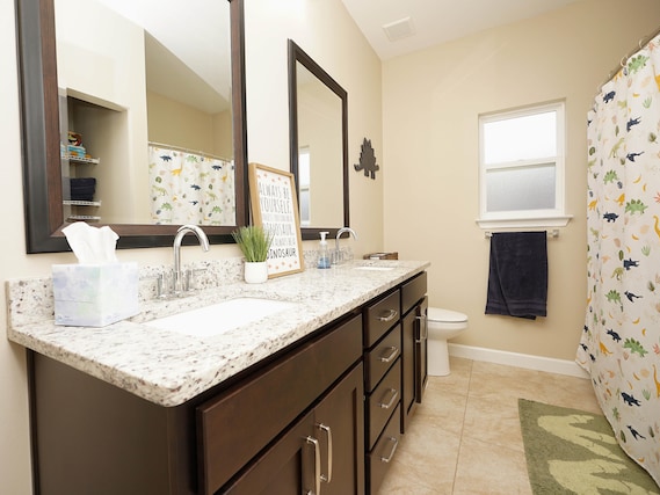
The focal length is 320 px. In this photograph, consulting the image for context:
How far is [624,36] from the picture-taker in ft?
7.08

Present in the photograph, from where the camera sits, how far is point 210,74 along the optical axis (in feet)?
3.82

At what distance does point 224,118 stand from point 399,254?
207cm

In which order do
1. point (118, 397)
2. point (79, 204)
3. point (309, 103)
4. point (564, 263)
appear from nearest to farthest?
point (118, 397) → point (79, 204) → point (309, 103) → point (564, 263)

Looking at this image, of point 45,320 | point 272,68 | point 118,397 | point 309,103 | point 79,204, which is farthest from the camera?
point 309,103

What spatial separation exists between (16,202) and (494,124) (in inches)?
116

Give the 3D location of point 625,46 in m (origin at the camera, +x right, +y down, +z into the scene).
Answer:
(1.91, -1.30, 2.16)

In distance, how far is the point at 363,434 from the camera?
3.41 feet

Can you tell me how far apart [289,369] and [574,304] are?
250cm

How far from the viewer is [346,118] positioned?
86.1 inches

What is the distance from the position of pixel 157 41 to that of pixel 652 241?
6.81 feet

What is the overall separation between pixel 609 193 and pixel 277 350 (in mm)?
2043

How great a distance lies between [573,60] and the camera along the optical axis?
7.55 feet

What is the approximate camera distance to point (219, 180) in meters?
1.21

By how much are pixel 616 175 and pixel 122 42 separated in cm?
224

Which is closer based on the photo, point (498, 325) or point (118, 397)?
point (118, 397)

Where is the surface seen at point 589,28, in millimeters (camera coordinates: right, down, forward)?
(1749, -1482, 2246)

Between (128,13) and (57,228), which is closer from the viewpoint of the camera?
(57,228)

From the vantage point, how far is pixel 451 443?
163cm

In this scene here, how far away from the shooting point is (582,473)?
142cm

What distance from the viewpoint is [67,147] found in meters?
0.75

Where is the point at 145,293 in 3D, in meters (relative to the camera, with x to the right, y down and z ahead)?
(-0.53, 0.13, 0.89)

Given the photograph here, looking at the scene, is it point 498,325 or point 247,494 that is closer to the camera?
point 247,494
